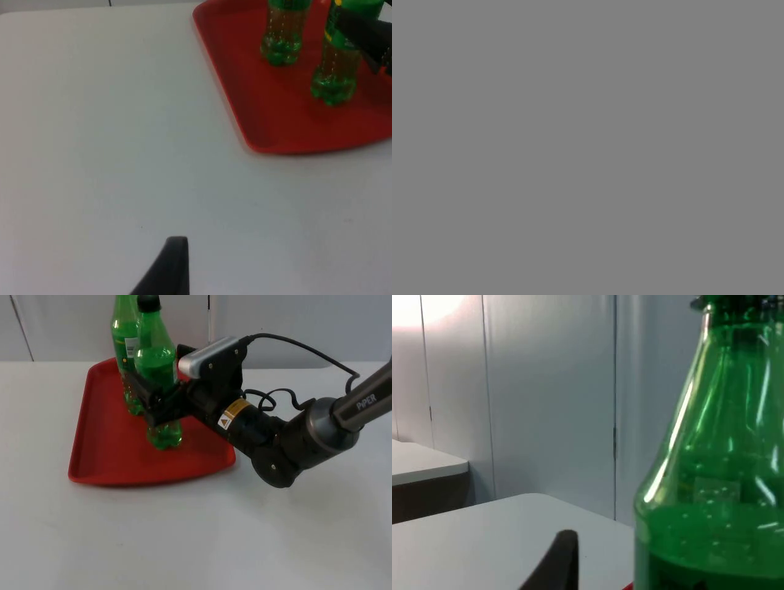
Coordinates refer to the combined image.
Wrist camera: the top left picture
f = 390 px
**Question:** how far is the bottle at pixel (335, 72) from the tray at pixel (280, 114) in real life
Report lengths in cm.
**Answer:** 8.8 cm

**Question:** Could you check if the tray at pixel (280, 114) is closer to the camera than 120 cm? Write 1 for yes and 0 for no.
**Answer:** 1

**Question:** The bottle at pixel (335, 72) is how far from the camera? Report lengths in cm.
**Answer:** 51.9 cm

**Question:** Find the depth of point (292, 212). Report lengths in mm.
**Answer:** 449 mm

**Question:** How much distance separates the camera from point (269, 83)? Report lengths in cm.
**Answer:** 58.9 cm

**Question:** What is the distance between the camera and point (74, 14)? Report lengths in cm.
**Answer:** 71.6 cm

